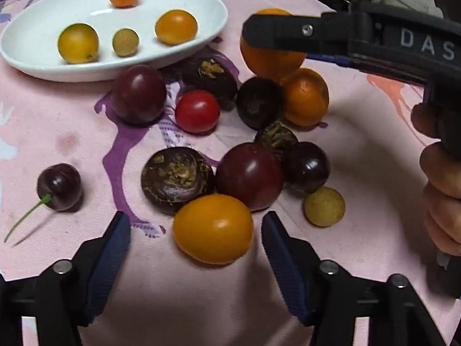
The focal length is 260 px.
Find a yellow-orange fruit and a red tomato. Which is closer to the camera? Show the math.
Yellow-orange fruit: at (213, 228), depth ≈ 10.9 cm
Red tomato: at (197, 111), depth ≈ 16.8 cm
Compare the depths: 10.9 < 16.8
Closer to the camera: yellow-orange fruit
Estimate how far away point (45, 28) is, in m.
0.26
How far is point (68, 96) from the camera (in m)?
0.19
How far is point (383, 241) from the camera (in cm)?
13.2
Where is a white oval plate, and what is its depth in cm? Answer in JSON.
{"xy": [43, 31], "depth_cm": 25.1}
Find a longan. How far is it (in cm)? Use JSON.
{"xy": [324, 207], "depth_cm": 13.4}
